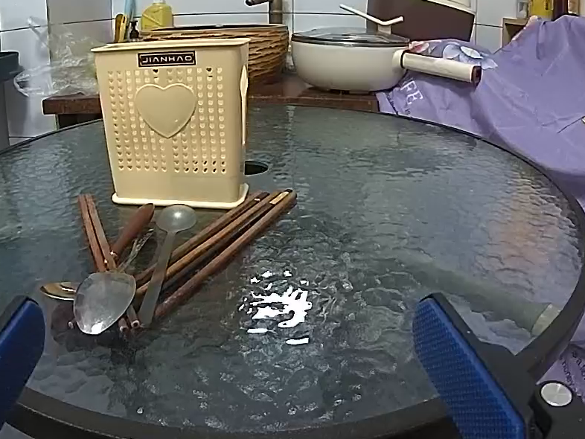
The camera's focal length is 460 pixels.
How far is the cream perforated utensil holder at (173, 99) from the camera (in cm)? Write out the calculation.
Actual span ≈ 13.5 cm
Opposite edges: (103, 123), (245, 123)
Span in pixels = 245 - 103 = 142 px
Depth = focal length × actual span / span in pixels = 460 × 13.5 / 142 = 43.7 cm
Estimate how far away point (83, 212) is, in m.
0.421
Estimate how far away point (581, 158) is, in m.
0.599
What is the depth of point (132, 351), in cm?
25.1
